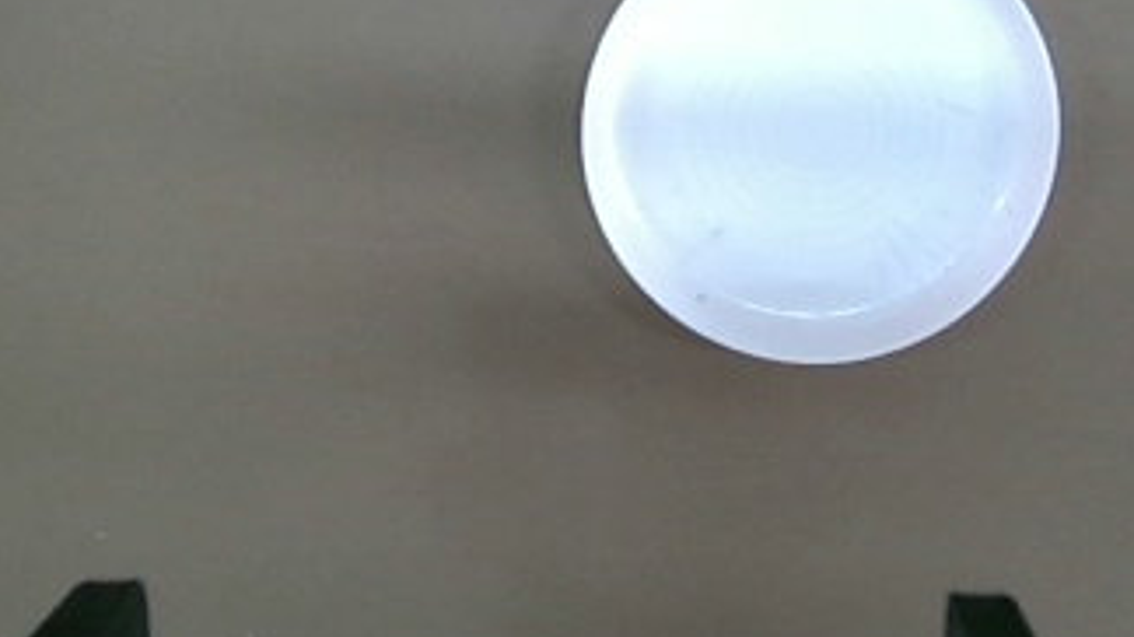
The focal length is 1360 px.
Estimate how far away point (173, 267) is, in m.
0.549
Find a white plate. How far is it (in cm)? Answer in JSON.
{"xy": [820, 131], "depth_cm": 53.7}
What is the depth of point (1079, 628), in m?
0.571
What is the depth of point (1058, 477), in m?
0.561
